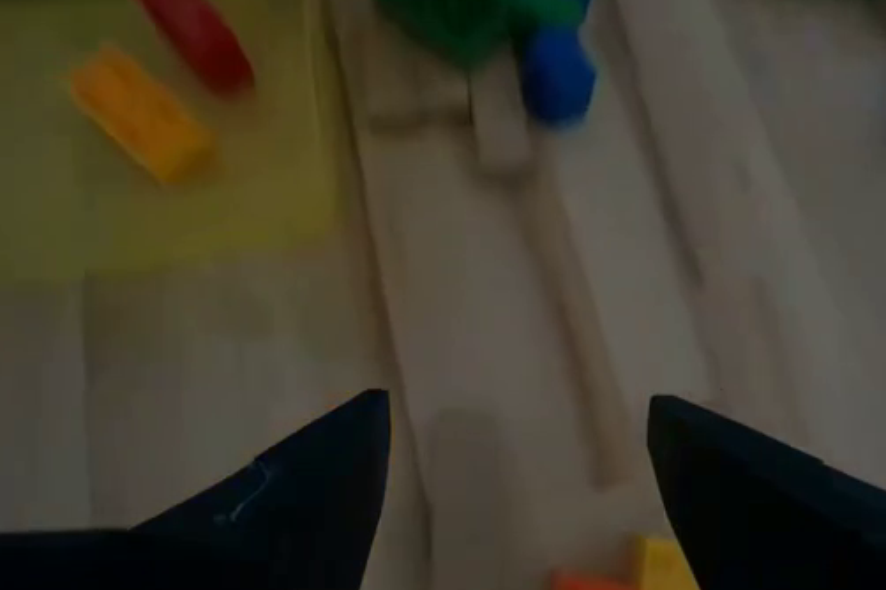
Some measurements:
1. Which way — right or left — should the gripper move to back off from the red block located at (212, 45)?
Right
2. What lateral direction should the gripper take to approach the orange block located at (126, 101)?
Left
